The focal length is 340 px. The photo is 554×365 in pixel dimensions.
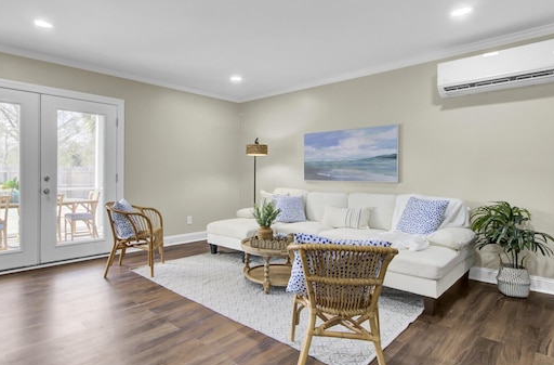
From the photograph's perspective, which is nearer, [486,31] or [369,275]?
[369,275]

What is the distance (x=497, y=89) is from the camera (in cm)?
364

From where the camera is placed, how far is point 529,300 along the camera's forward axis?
323 centimetres

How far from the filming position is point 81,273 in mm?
3658

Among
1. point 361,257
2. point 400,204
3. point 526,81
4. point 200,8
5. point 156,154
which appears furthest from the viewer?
point 156,154

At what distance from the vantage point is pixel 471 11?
3.02m

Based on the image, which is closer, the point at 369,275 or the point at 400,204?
the point at 369,275

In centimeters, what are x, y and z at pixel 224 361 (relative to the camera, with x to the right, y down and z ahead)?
(-33, 111, 206)

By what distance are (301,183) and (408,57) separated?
2272mm

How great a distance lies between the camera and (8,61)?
3552 millimetres

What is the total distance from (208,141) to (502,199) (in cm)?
416

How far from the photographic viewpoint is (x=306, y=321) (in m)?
2.62

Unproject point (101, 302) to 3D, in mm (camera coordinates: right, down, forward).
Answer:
(-1558, 1061, 2863)

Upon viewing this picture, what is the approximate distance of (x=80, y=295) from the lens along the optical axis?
119 inches

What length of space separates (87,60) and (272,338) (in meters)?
3.87

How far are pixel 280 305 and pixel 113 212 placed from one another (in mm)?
2084

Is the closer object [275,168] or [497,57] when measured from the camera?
[497,57]

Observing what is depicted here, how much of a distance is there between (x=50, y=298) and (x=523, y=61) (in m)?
4.90

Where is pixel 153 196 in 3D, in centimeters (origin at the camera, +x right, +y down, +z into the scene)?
(-188, 21, 495)

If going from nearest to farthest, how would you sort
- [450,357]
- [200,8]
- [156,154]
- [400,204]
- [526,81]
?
[450,357]
[200,8]
[526,81]
[400,204]
[156,154]

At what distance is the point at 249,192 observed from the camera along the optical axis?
19.9 feet

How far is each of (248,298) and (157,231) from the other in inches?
56.5

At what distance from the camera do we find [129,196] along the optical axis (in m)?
4.65
